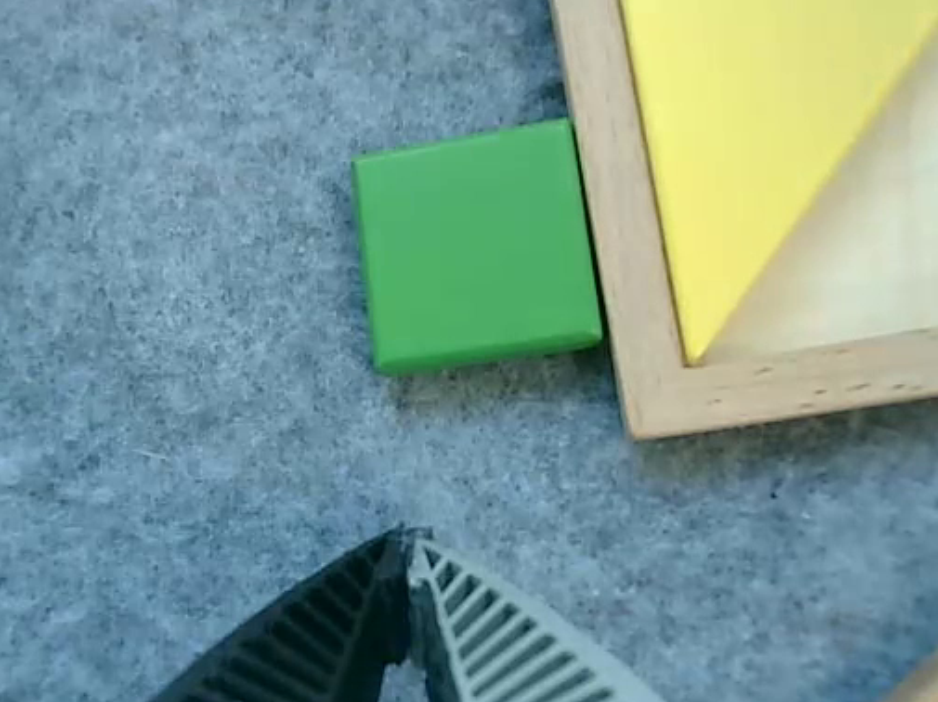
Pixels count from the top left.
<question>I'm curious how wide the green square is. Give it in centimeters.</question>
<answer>approx. 3.4 cm</answer>
